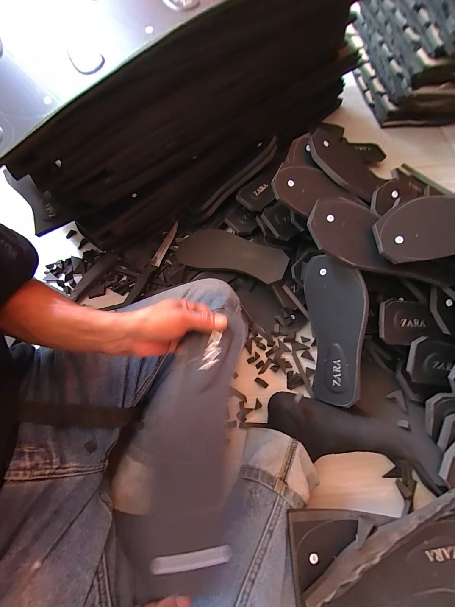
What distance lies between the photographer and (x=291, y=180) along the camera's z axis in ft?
1.32

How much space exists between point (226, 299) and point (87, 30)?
590 millimetres

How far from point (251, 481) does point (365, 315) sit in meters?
0.31

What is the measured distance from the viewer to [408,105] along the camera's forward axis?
0.64 metres

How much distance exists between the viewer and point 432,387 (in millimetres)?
405

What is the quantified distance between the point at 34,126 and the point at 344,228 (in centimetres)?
47.0

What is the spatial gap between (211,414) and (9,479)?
27.9 cm

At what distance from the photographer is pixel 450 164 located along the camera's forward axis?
2.104 feet

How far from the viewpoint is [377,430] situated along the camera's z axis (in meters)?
0.37

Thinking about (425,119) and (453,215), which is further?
(425,119)

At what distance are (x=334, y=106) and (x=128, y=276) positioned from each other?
2.603 ft

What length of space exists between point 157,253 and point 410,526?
632 millimetres

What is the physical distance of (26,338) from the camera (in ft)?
0.99

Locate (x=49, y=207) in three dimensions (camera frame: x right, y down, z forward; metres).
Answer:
(-0.394, -0.214, 0.521)

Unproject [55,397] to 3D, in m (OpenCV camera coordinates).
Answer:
(-0.244, 0.132, 0.336)

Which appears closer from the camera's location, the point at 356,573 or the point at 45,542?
the point at 45,542

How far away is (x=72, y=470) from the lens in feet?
1.02

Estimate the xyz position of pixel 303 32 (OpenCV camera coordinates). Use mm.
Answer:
(157, -557, 483)

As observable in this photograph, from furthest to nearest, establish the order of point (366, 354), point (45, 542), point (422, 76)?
point (422, 76), point (366, 354), point (45, 542)

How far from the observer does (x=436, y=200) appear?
0.36 metres

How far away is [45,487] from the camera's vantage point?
301mm

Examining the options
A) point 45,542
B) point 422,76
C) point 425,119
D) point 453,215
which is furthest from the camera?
point 425,119
